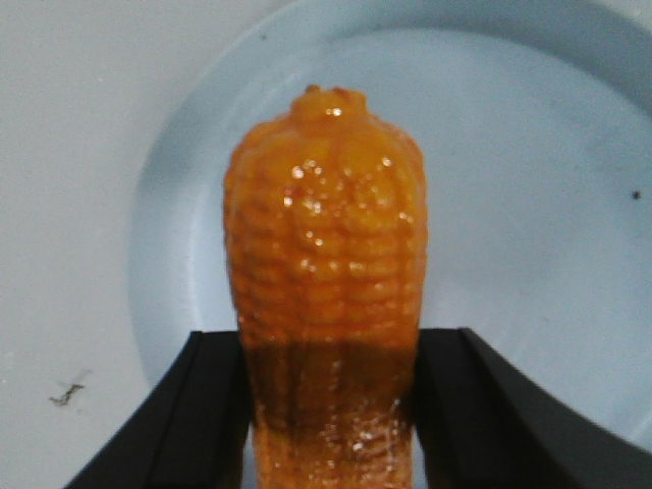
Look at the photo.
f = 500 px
Input: distance from camera to pixel column 68, row 112?
[a] 4 inches [b] 11 inches [c] 7 inches [d] 17 inches
Output: [c] 7 inches
Input: what is distance of pixel column 641, row 84 to the camera
[a] 5 inches [b] 3 inches
Output: [a] 5 inches
Input: How far back from the lens is pixel column 140, row 158?
[a] 7 inches [b] 10 inches [c] 14 inches [d] 5 inches
Output: [a] 7 inches
Input: Is the separation between pixel column 178, row 445 and the camera under 2 inches?
[a] No [b] Yes
Output: [a] No
Input: Please compare pixel column 647, row 280 and pixel column 196, row 470 and say which is nearer to the camera.
[a] pixel column 196, row 470 [b] pixel column 647, row 280
Output: [a] pixel column 196, row 470
Input: Let me know the depth of pixel column 437, row 289.
[a] 6 inches [b] 11 inches
Output: [a] 6 inches
